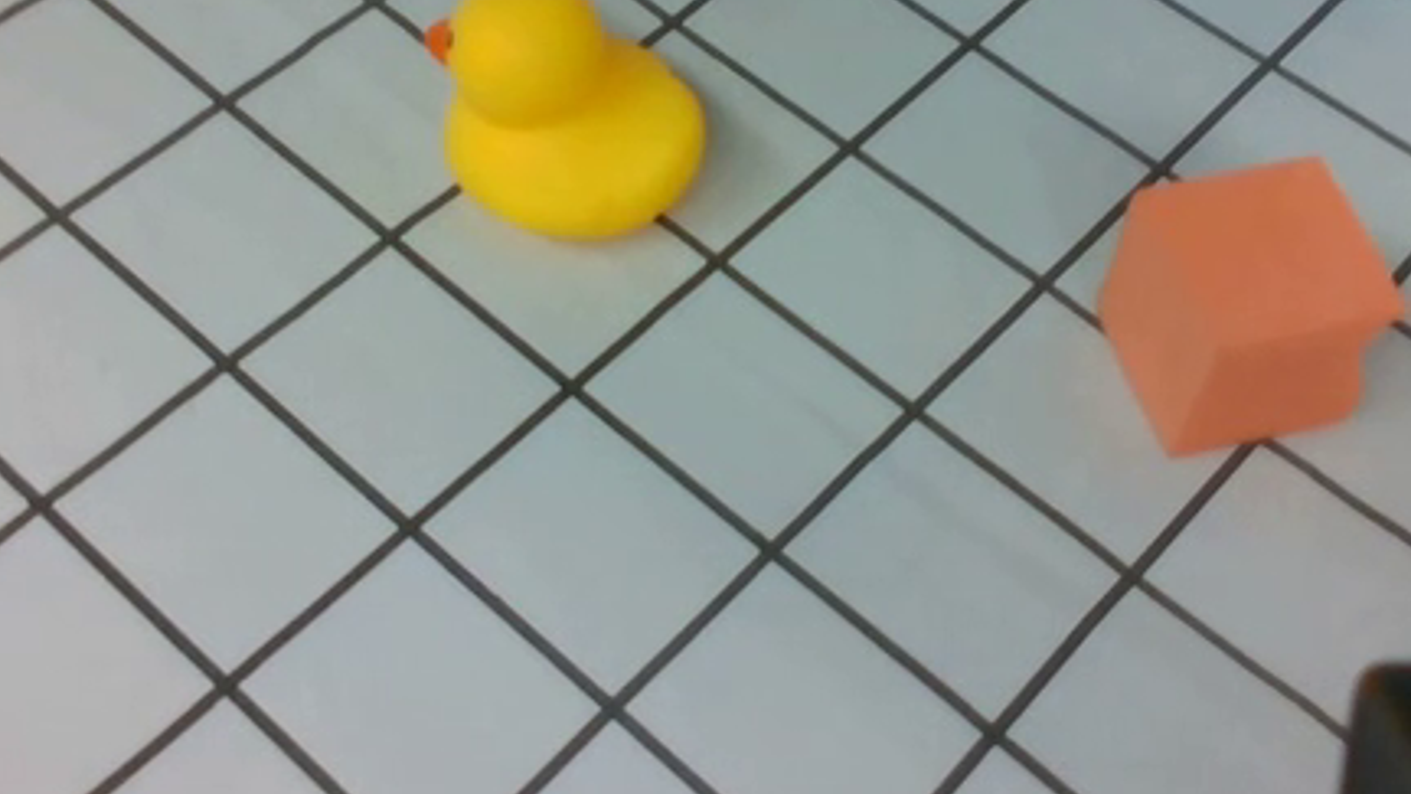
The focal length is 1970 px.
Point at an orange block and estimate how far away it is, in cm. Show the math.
Pixel: (1246, 298)
Edges: (1107, 332), (1389, 276)
Apparent span = √((1389 - 1107)² + (332 - 276)²) = 288 px
Physical span ≈ 5.0 cm
Distance = focal length × physical span / apparent span = 1970 × 5.0 / 288 = 34.2 cm
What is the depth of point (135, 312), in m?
0.363
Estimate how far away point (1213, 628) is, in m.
0.337
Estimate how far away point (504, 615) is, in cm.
33.0
